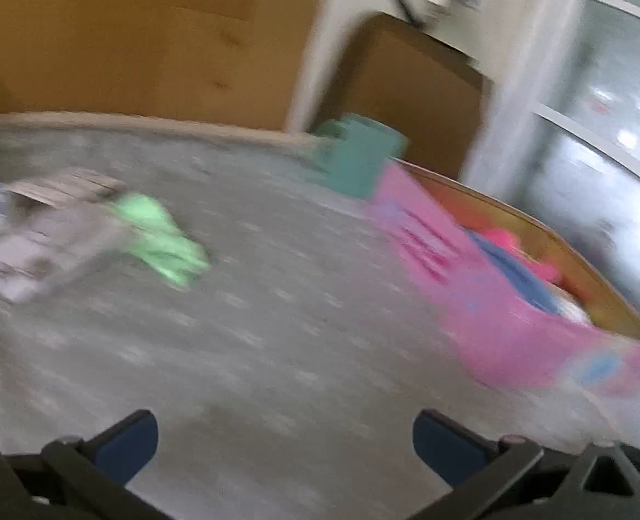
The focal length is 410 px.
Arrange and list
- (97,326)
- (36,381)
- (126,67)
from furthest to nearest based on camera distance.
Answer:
(126,67)
(97,326)
(36,381)

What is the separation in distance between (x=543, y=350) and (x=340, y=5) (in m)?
0.44

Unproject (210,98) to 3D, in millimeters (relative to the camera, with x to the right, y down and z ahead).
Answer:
(-122, -190, 436)

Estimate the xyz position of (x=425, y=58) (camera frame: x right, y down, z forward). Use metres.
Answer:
(0.152, -0.293, 0.525)

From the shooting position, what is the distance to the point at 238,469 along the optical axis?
0.16 metres

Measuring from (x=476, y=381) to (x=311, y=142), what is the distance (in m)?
0.37

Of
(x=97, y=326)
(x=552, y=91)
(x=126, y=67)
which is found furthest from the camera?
(x=552, y=91)

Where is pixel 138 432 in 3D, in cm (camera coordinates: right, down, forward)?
(-5.3, 5.0, 10.4)

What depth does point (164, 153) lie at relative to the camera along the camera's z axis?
0.43m

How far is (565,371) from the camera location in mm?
293

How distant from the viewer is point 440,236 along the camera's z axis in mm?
346

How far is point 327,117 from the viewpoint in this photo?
20.39 inches

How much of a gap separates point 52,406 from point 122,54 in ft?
1.16

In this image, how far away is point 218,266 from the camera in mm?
288

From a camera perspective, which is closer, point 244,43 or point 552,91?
point 244,43

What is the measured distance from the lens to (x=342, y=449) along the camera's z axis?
0.19 meters

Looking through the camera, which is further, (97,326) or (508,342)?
(508,342)

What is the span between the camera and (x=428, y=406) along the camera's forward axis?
235mm

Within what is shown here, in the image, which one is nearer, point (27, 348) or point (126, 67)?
point (27, 348)

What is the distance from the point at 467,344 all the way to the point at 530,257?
0.38 m

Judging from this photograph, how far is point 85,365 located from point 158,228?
128mm

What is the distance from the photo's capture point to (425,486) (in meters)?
0.18

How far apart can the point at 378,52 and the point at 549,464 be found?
51.9cm
